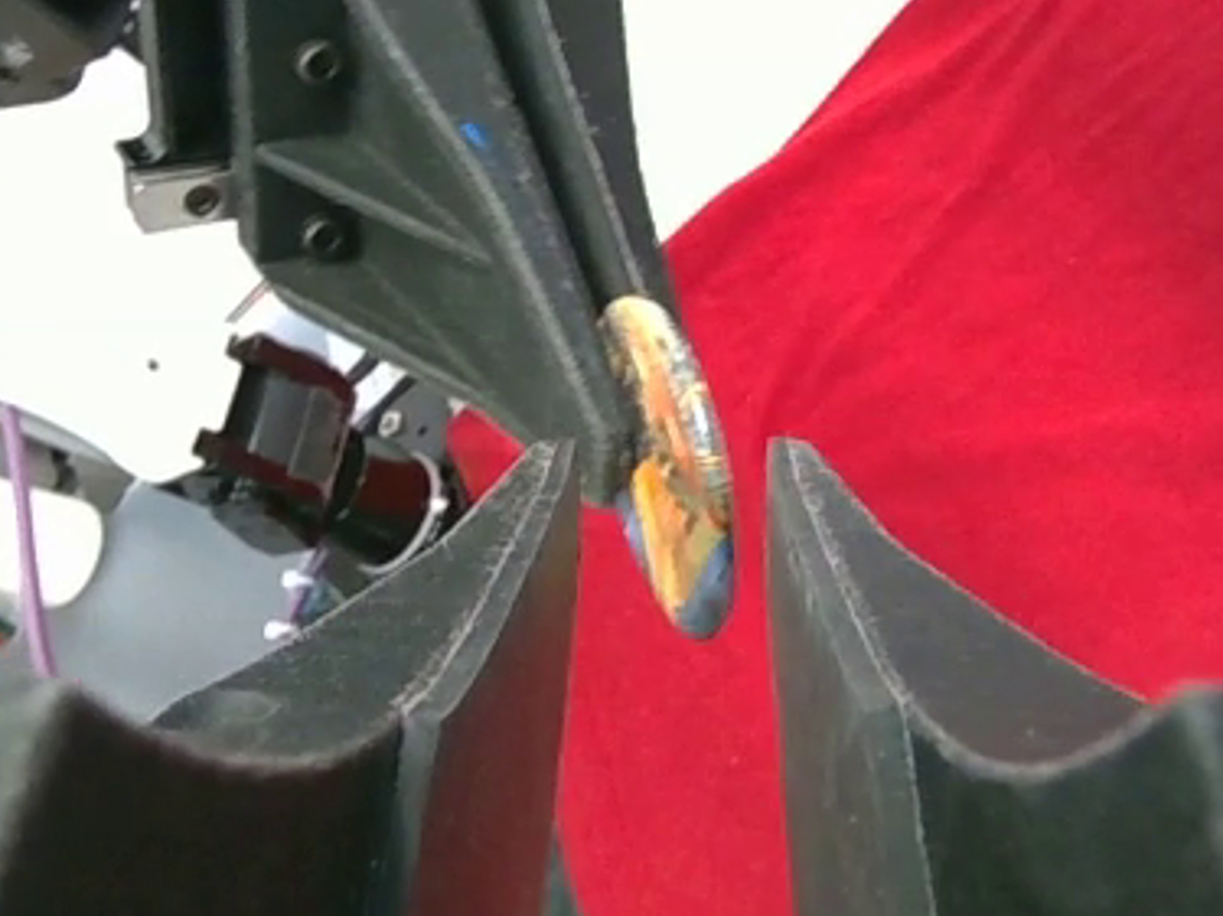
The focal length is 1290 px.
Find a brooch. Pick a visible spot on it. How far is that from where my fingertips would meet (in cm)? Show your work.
Where the fingertips would meet: at (670, 466), depth: about 14.9 cm
Brooch: at (666, 402), depth: about 16.3 cm
Ahead = object depth - fingertip depth = 16.3 - 14.9 = 1.4 cm
Right of the fingertips: about -0.1 cm
Down from the fingertips: about -0.6 cm
Distance = sqrt(ahead^2 + right^2 + down^2) = sqrt(1.4^2 + (-0.1)^2 + (-0.6)^2) = 1.5 cm
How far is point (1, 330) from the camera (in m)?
0.503
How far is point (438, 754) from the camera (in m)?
0.065
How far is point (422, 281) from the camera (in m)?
0.197
